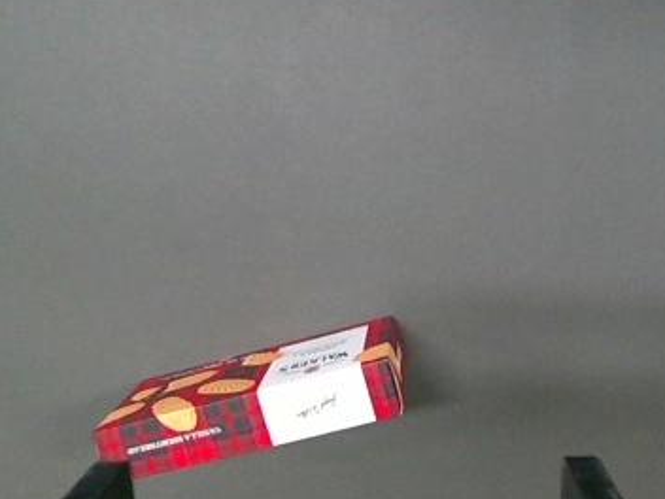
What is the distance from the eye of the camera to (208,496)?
610 millimetres

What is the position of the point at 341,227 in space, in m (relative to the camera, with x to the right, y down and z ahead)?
(0.007, -0.017, 0.564)

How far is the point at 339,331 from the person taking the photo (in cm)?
57.2

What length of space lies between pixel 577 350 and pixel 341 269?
0.195m

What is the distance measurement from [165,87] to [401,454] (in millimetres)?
339

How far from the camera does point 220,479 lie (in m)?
0.606

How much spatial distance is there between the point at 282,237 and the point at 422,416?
0.181m

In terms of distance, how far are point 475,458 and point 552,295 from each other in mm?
146

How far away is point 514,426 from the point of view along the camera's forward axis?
1.897 feet

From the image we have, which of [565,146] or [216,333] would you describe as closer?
[565,146]

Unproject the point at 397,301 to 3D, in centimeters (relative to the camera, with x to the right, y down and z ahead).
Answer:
(5.2, 4.0, 57.1)

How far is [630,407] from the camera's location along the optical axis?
1.857ft

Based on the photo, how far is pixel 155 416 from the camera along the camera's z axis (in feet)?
1.648

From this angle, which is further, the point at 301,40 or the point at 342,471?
the point at 342,471

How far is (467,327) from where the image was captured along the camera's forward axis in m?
0.568

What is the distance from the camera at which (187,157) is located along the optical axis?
56.5 centimetres

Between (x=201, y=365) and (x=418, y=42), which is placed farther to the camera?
(x=201, y=365)

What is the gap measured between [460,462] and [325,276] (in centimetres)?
18.5

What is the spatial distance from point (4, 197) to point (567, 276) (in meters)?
0.439

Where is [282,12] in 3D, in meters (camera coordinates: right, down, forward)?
(-0.036, -0.174, 0.537)

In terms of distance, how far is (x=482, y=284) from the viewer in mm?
560
